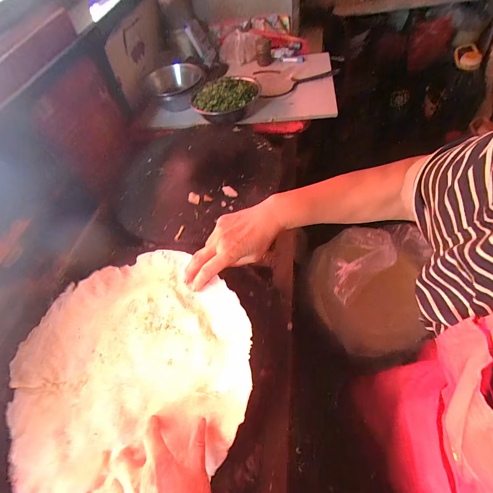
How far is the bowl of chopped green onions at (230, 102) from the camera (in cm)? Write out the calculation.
Edges: (192, 97), (258, 97)
True size ≈ 17.7 cm
Size in pixels = 258 - 192 = 66 px
Focal length ≈ 270 px
Depth = focal length * true size / size in pixels = 270 * 17.7 / 66 = 72.4 cm
